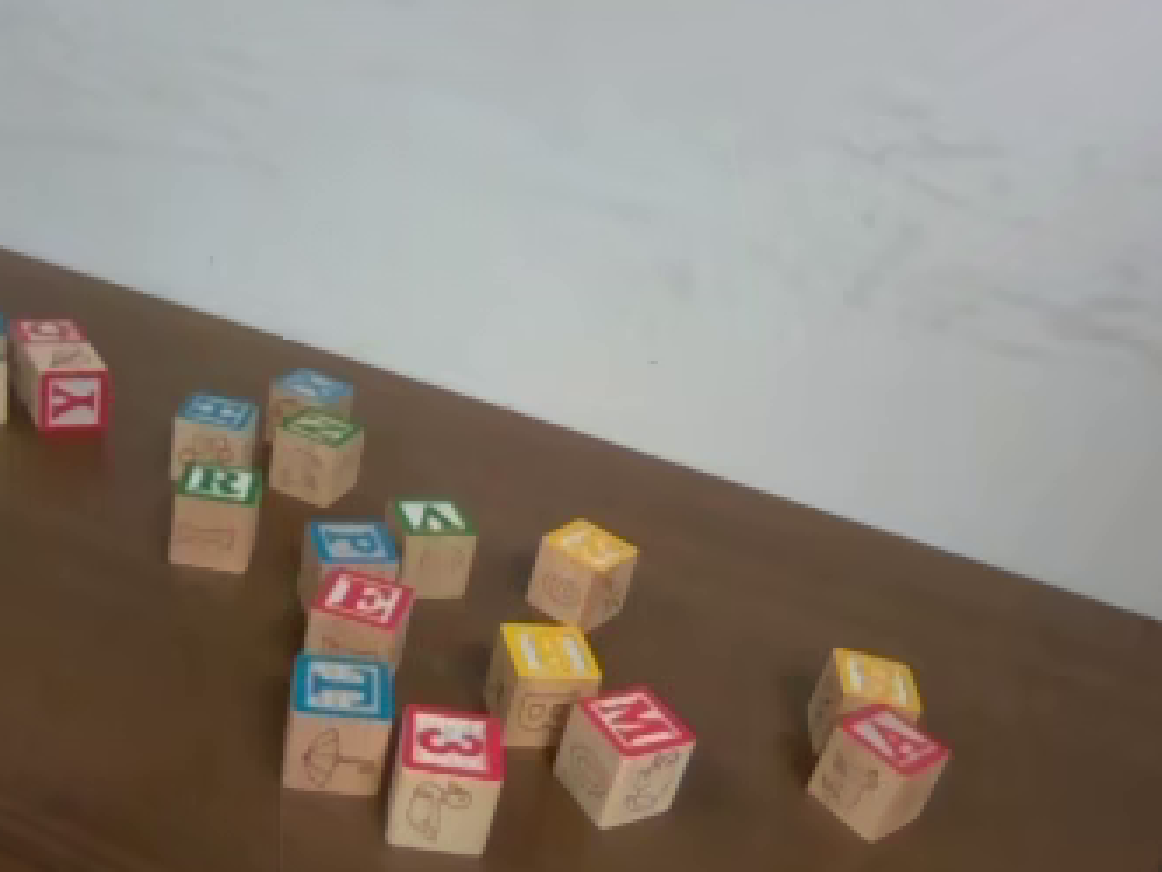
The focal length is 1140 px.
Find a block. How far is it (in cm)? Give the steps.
Pixel: (449, 765)
Edges: (439, 848), (454, 712)
Span in the image = √((454 - 439)² + (848 - 712)²) = 137 px
Physical span ≈ 4.0 cm
Distance from the camera = focal length × physical span / span in the image = 1140 × 4.0 / 137 = 33.3 cm
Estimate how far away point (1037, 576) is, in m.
0.603
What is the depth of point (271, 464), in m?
0.523
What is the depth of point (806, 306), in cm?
57.8
